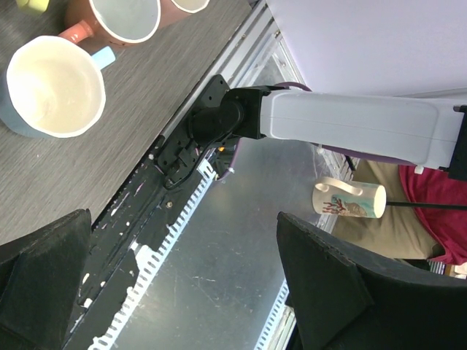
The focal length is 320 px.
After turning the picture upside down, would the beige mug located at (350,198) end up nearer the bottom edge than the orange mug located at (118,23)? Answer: no
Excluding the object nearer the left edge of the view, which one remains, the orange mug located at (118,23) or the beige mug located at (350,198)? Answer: the beige mug
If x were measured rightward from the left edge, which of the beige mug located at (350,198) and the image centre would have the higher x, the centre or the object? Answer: the object
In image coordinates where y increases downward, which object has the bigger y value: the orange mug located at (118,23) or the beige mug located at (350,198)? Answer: the beige mug
